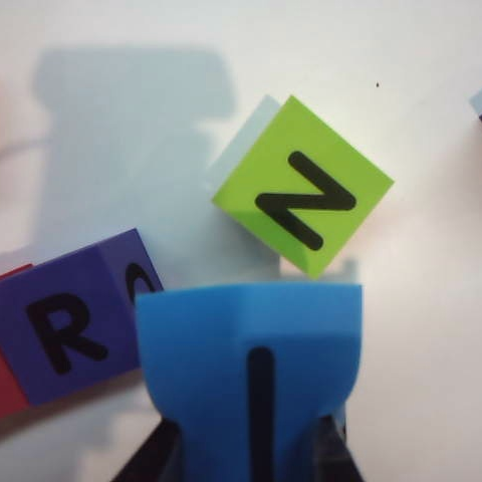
The gap between the jaw tips and the purple end block at [59, 318] is about eleven centimetres.
Depth-wise, along the approach, the blue block at [247, 362] lies in front of the fingers by one centimetre.
To line the gripper up with the blue block at [247, 362], it should move zero centimetres to the left and one centimetre up.
